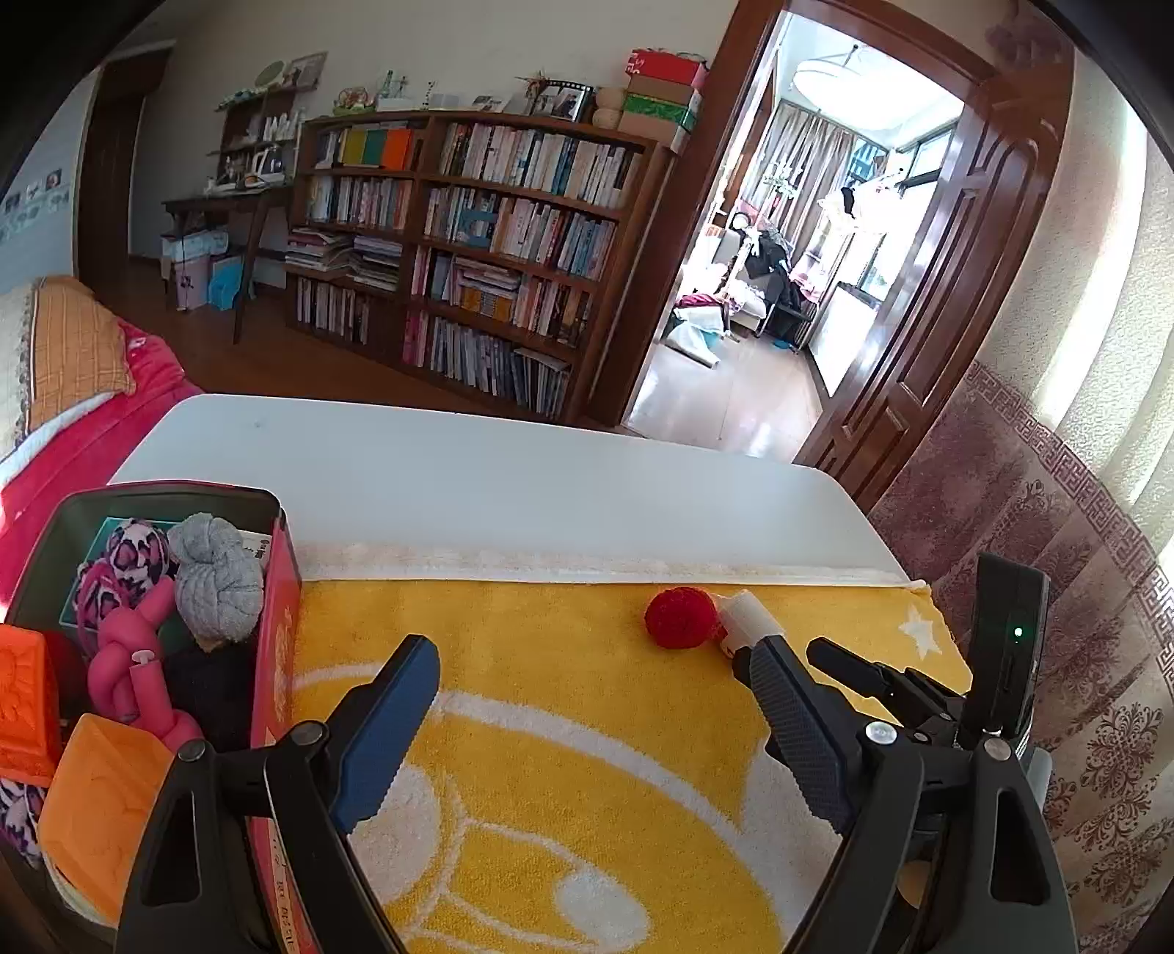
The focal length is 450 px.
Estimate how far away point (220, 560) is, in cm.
13.2
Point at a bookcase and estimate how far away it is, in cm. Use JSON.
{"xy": [495, 233], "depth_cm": 132.3}
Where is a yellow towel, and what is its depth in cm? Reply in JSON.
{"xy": [588, 793], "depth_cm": 18.7}
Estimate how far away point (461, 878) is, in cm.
13.9
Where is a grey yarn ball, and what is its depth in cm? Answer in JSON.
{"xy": [218, 581], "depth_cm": 12.6}
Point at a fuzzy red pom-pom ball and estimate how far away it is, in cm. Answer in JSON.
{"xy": [679, 617], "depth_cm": 25.3}
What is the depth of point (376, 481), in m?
0.31
